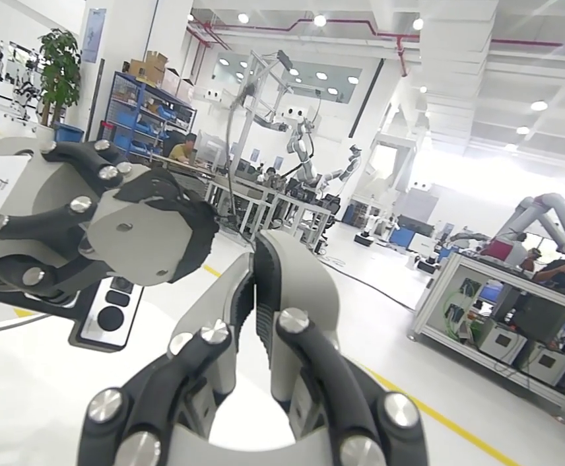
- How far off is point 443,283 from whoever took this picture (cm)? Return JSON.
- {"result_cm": 289.3}
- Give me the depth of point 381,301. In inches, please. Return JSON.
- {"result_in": 150.6}
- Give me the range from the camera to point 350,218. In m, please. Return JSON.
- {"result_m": 6.731}
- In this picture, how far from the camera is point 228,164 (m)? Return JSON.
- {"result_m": 4.213}
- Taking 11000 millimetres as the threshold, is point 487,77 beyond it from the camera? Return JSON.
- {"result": false}
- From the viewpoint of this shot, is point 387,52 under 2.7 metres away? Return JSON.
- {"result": false}
